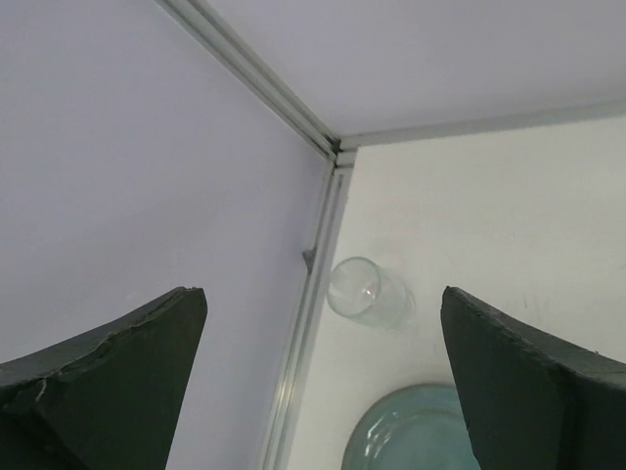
With respect to the gripper, is the teal plate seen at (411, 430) located on the left or on the right?
Right.
Tell me the distance from the viewpoint to the teal plate. (in centimeters)
Approximately 47.4cm.
